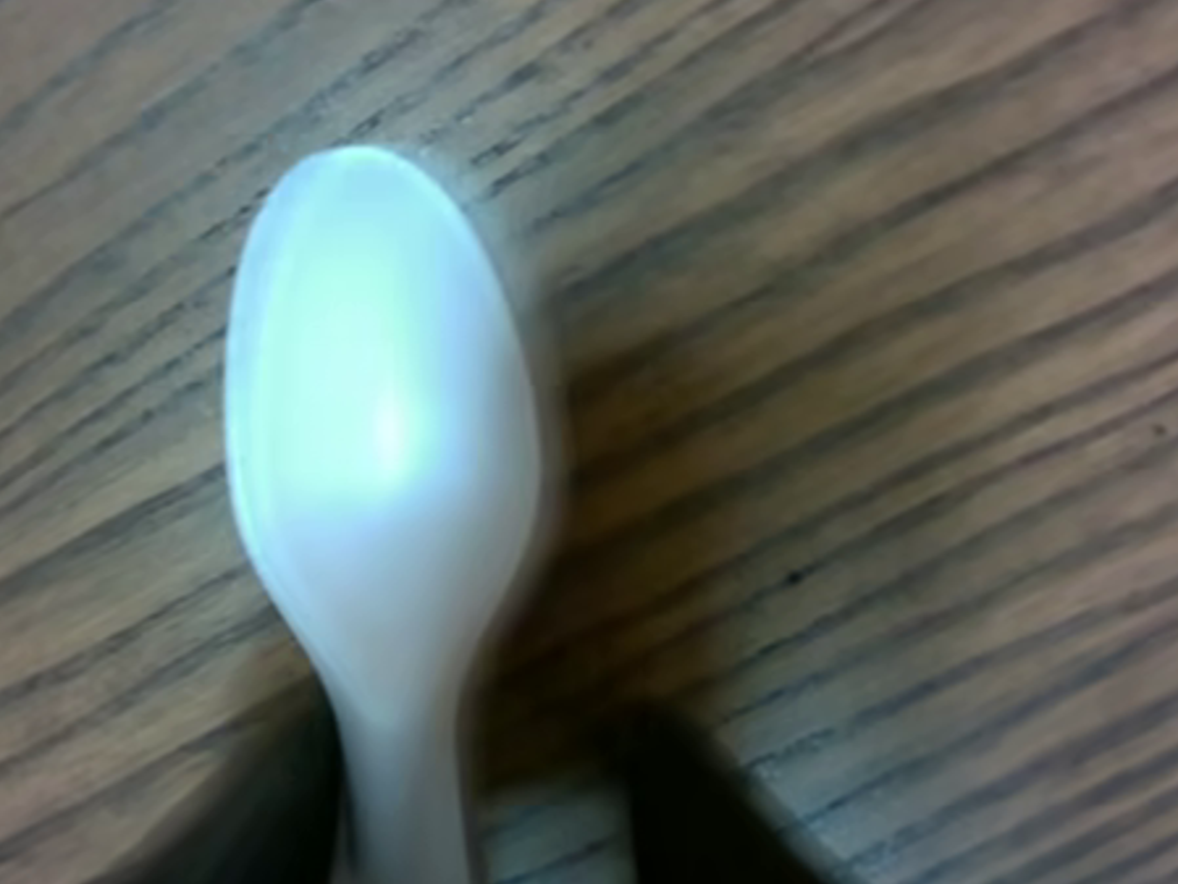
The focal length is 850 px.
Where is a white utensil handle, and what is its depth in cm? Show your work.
Pixel: (400, 754)
Edge pixels: (354, 817), (466, 808)
Size in the image = sqrt((466 - 354)**2 + (817 - 808)**2) = 112 px
Actual size ~ 1.3 cm
Depth = focal length * actual size / size in the image = 850 * 1.3 / 112 = 9.9 cm
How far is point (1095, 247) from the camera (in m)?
0.090
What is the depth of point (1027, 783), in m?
0.096
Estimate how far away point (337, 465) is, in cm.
8.8
